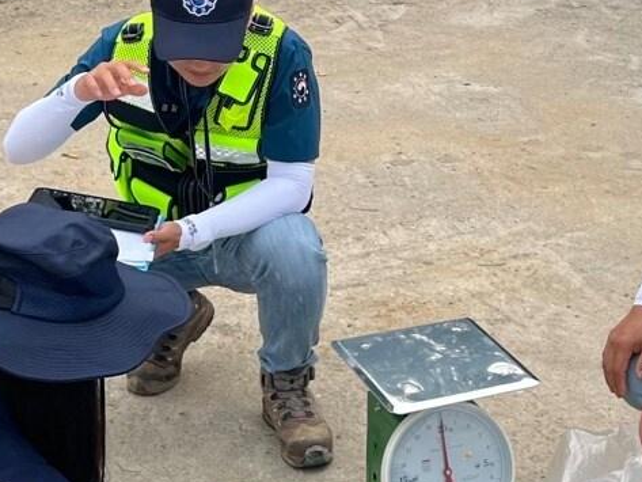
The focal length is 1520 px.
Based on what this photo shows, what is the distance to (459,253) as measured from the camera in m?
4.54

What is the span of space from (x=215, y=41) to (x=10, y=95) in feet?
8.27

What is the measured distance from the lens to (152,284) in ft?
6.42

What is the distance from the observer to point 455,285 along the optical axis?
4334 mm

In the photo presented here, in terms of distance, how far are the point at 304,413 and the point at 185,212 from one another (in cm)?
54

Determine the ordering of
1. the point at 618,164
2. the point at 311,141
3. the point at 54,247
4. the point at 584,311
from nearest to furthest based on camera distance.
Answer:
the point at 54,247
the point at 311,141
the point at 584,311
the point at 618,164

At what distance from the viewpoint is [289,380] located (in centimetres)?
357

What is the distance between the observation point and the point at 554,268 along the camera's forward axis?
14.7 feet

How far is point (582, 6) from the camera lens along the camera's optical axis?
22.8 feet

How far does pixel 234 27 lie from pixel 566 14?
384 centimetres

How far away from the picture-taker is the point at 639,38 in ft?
21.5

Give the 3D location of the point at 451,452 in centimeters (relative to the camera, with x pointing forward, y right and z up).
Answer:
(309, 27, -43)

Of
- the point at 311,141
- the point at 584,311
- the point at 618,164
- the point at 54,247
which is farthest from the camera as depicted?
the point at 618,164

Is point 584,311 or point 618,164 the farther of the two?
point 618,164

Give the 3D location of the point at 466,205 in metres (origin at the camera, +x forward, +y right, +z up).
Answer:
(4.87, 0.46, 0.11)

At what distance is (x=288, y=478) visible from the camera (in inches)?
136

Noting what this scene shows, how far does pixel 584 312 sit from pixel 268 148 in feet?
3.96

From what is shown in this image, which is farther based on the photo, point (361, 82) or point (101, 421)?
point (361, 82)

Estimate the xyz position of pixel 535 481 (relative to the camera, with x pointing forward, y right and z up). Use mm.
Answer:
(3424, 487, -547)

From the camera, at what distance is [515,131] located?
18.0 feet

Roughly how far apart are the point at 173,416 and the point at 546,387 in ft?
3.07

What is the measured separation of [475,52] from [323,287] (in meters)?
2.97

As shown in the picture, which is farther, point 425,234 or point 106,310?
point 425,234
